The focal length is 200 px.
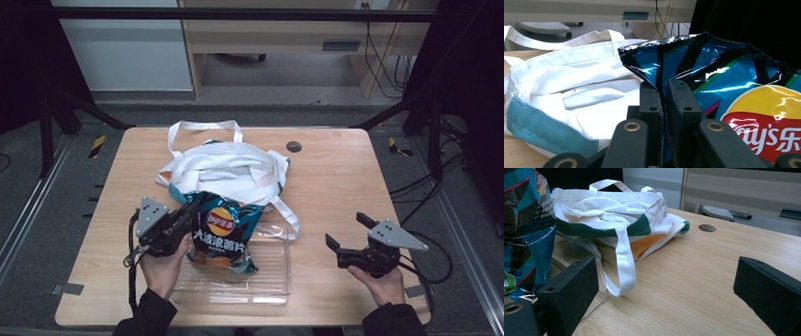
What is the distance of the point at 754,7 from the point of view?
4.662 ft

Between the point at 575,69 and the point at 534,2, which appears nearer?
the point at 575,69

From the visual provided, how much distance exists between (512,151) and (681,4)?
169.2 cm

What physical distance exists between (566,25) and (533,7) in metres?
0.81

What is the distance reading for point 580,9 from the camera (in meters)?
1.35

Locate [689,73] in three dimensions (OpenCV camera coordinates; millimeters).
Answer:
(22, -6, 124)

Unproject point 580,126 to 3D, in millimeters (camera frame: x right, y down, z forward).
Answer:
(-102, 60, 280)

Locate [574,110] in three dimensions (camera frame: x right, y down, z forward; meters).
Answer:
(-0.121, 0.041, 0.305)

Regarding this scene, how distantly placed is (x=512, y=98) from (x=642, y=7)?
1509 mm

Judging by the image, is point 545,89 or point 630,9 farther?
point 630,9

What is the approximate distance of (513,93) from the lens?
0.18 meters

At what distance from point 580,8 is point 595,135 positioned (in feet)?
4.25

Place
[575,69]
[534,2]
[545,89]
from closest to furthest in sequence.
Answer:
[545,89], [575,69], [534,2]

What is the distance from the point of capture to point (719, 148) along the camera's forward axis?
0.06 m

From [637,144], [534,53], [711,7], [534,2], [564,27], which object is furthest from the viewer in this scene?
[564,27]

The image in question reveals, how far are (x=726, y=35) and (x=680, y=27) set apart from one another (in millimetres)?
491

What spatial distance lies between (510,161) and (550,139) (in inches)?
4.37

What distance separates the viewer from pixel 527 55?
1.391 ft

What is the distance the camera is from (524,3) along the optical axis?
46.11 inches

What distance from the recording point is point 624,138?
0.213 feet

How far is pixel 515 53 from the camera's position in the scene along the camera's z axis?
420 mm

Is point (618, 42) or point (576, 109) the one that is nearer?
point (576, 109)

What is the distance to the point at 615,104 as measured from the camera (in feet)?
1.07
